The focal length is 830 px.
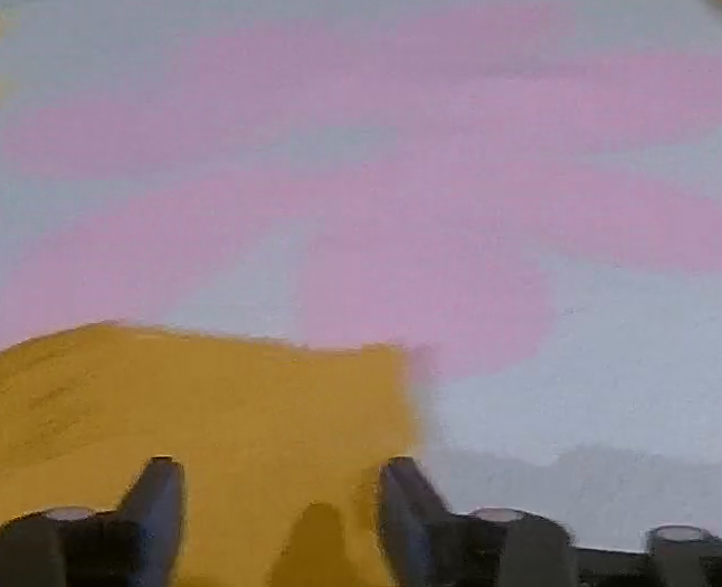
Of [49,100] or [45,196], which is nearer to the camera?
[45,196]

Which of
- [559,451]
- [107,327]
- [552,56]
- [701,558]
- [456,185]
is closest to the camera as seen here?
[701,558]

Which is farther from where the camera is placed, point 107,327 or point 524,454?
point 107,327

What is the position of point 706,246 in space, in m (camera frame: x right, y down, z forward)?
(0.105, -0.014, 0.237)

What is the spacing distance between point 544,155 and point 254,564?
0.543ft

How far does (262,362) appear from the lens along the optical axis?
0.225m

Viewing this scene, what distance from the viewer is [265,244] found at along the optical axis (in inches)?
10.50

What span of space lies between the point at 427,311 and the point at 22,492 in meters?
0.123

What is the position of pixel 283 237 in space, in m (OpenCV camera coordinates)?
(-0.025, -0.018, 0.268)

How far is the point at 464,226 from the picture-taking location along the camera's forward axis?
0.258m

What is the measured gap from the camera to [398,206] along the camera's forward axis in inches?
10.58

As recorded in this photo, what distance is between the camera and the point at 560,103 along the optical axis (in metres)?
0.293

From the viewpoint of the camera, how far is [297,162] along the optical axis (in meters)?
0.292

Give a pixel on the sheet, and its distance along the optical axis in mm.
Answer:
[495, 134], 286 mm

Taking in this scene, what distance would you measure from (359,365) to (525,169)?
9.5cm

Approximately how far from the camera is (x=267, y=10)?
375 millimetres

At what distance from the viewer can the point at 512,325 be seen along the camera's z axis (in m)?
0.229

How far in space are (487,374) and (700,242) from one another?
81 millimetres
